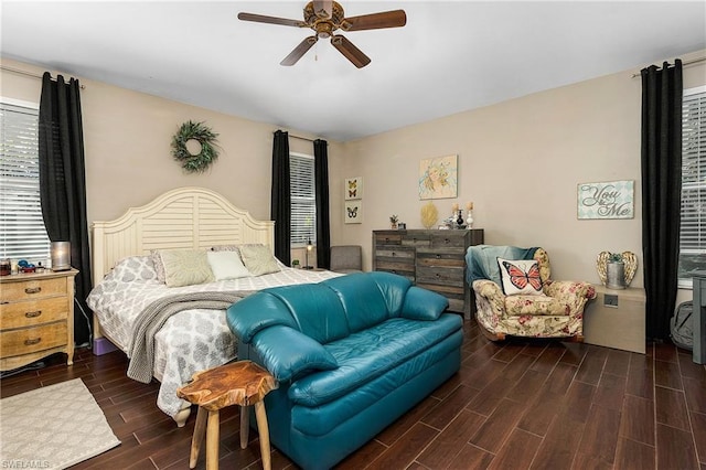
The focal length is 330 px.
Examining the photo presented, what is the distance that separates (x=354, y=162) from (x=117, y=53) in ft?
12.4

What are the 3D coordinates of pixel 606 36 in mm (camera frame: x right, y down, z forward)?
(2194, -1716, 2834)

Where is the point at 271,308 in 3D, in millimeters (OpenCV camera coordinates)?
(-499, 451, 2012)

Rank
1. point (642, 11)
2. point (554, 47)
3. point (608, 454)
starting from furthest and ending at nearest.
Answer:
point (554, 47)
point (642, 11)
point (608, 454)

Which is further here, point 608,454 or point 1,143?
point 1,143

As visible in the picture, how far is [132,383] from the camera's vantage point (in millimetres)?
2584

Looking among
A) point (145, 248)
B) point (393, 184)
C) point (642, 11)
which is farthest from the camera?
point (393, 184)

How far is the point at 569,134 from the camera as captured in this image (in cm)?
380

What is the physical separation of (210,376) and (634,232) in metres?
4.15

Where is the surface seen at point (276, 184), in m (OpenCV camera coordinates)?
(-1.17, -0.77, 5.00)

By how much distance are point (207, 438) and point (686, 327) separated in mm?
4047

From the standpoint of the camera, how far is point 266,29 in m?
2.68

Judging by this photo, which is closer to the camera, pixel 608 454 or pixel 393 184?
pixel 608 454

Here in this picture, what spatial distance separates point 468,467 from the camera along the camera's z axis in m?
1.65

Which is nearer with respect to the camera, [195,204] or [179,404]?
[179,404]

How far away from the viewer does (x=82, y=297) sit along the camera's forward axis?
3.28 metres

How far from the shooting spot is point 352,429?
1.70 m

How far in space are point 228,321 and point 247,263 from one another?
2.03 m

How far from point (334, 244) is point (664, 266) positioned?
4.52m

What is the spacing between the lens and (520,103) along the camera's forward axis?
164 inches

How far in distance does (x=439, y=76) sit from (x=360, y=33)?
1177 mm

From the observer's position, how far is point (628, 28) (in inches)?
107

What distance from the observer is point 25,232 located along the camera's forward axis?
3152mm
